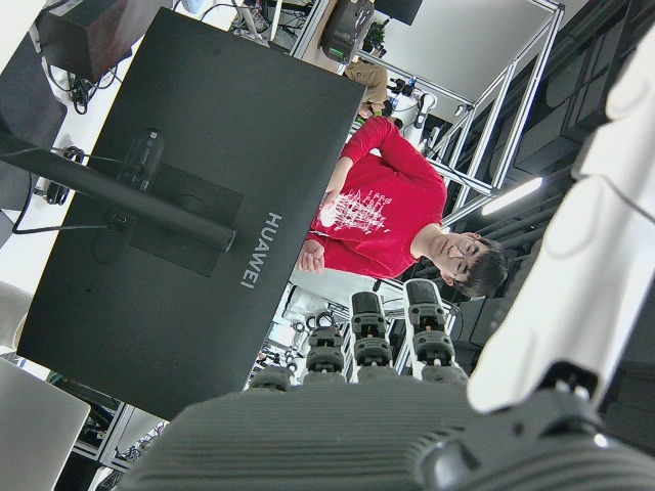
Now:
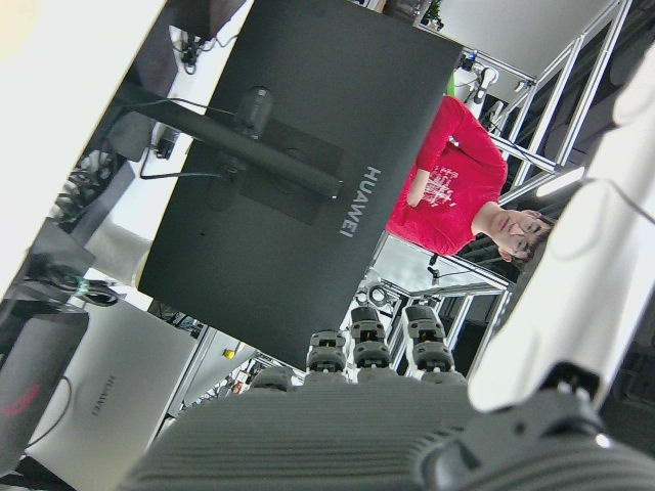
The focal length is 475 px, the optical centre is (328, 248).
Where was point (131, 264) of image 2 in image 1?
[10, 326]
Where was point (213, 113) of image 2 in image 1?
[97, 161]
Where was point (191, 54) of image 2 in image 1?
[81, 93]
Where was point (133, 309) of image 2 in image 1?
[17, 370]
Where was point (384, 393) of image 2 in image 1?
on the gripper
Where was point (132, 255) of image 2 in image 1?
[12, 316]
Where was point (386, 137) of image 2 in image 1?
[287, 181]
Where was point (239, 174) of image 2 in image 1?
[129, 224]
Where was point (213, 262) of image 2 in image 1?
[102, 321]
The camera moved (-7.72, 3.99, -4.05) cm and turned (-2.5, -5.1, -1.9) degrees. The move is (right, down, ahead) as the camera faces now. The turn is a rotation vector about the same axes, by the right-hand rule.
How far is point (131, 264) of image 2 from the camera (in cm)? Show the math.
Match in image 1: (10, 326)
Lens distortion: small
With the camera's turn undone = (10, 326) rotated by (2.5, 5.1, 1.9) degrees = (68, 292)
Shift in x = 68 - 131 = -63 px
Pixels from centre = 68 - 328 = -260 px
Depth = (focal length * move right - pixels from centre * move ahead) / shift = (475 * (-7.72) - (-260) * (-4.05)) / (-63) = (-3667 - 1053) / (-63) = -4720 / (-63) = 74.9 cm
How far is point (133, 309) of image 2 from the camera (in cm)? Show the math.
Match in image 1: (17, 370)
Lens distortion: small
With the camera's turn undone = (17, 370) rotated by (2.5, 5.1, 1.9) degrees = (74, 333)
Shift in x = 74 - 133 = -59 px
Pixels from centre = 74 - 328 = -254 px
Depth = (focal length * move right - pixels from centre * move ahead) / shift = (475 * (-7.72) - (-254) * (-4.05)) / (-59) = (-3667 - 1028.7) / (-59) = -4695.7 / (-59) = 79.6 cm
